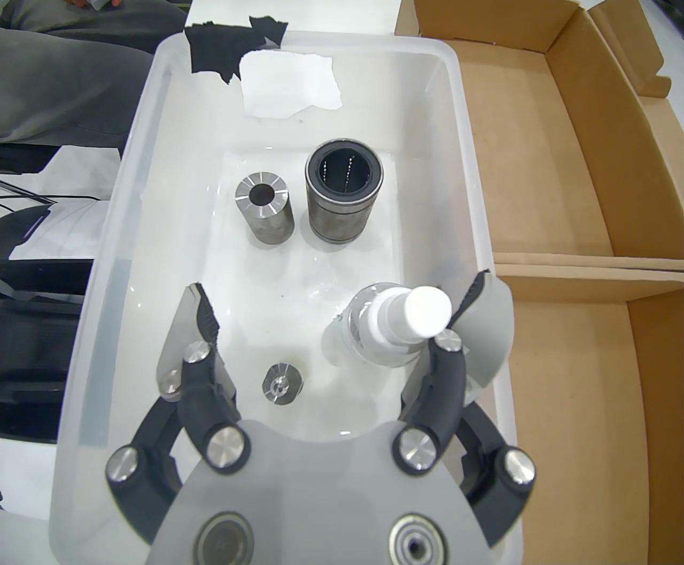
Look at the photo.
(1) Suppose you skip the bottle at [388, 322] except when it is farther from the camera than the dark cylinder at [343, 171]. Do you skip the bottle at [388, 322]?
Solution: yes
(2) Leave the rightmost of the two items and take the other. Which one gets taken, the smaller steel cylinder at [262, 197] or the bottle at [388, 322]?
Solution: the smaller steel cylinder
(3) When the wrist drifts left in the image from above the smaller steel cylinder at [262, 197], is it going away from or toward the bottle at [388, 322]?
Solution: away from
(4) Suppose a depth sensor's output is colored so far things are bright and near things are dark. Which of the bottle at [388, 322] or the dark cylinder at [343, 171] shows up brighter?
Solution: the dark cylinder
